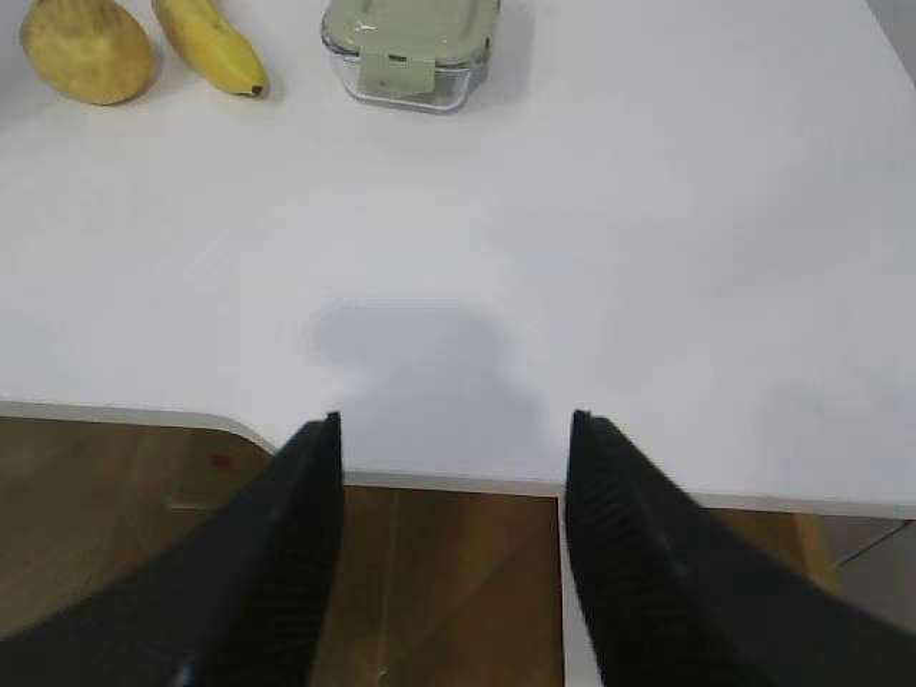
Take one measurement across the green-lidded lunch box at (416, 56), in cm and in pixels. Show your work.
Physical size ≈ 9.7 cm
Opposite edges: (331, 56), (490, 56)
Size in the image = 490 - 331 = 159 px
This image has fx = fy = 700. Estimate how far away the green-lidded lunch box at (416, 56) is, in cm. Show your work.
Depth = focal length * physical size / size in the image = 700 * 9.7 / 159 = 42.7 cm
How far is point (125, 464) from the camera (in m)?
1.24
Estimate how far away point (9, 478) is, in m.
1.21
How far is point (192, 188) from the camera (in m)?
0.41
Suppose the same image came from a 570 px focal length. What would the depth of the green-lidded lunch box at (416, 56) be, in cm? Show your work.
Depth = focal length * physical size / size in the image = 570 * 9.7 / 159 = 34.8 cm
